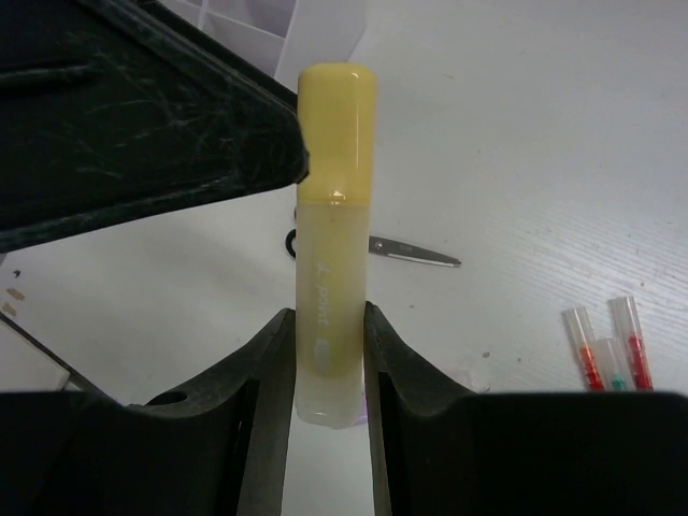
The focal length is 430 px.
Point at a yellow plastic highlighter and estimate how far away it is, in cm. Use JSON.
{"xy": [335, 204], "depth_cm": 12.9}
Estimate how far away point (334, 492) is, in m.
0.34
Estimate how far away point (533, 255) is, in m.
0.34
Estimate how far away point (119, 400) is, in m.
0.42
